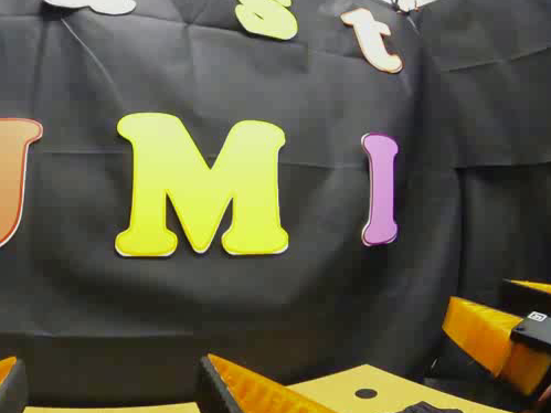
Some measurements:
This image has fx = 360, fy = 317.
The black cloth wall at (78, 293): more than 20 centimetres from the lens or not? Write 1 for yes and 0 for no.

1

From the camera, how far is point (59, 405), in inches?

17 inches or so.

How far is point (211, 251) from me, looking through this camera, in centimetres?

Close to 61 centimetres.

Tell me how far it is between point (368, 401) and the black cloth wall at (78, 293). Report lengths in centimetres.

Estimated: 63 centimetres.

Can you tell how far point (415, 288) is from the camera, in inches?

37 inches from the camera.

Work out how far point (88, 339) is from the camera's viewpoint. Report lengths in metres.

Somewhere near 0.47 metres.

